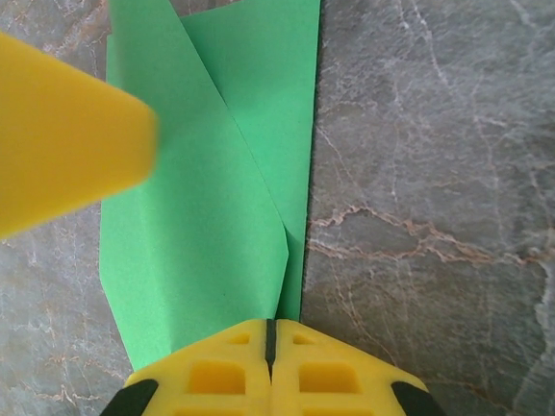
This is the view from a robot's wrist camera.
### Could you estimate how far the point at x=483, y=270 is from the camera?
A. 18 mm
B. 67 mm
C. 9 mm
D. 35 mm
B

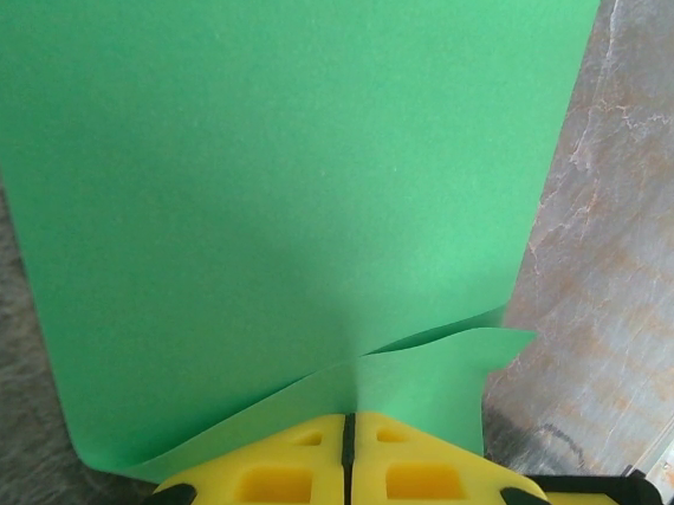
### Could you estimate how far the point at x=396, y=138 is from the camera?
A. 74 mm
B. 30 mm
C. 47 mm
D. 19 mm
A

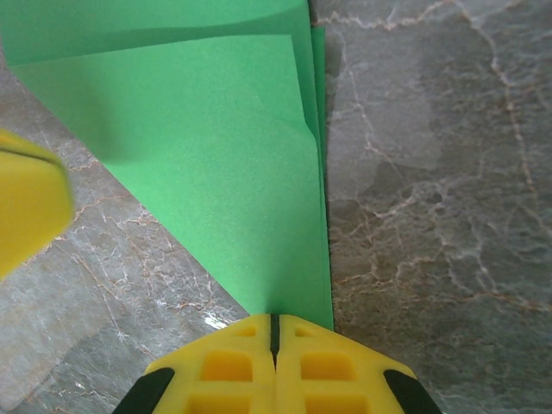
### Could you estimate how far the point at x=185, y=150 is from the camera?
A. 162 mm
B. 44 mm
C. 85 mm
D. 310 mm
C

